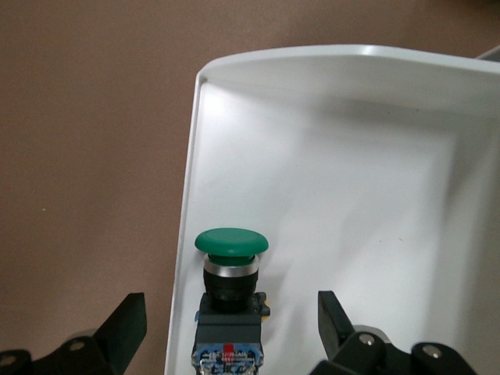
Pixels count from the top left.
> How long is the green button (m)? Digits only.
0.036
